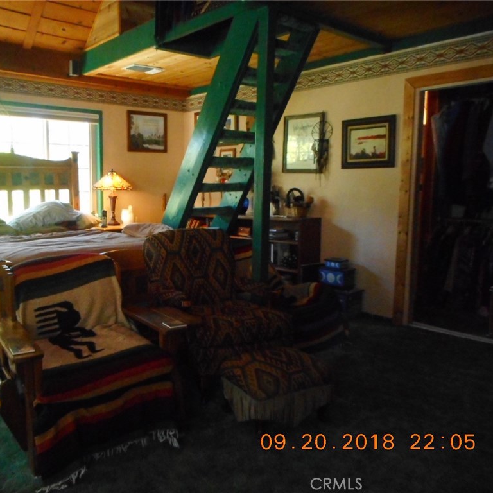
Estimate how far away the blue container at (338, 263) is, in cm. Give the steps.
Opposite edges: (324, 262), (350, 264)
Actual span: about 24.9 cm
Span in pixels = sqrt((350 - 324)^2 + (264 - 262)^2) = 26 px
Focal length: about 470 px
Depth = focal length * actual span / span in pixels = 470 * 24.9 / 26 = 450.1 cm
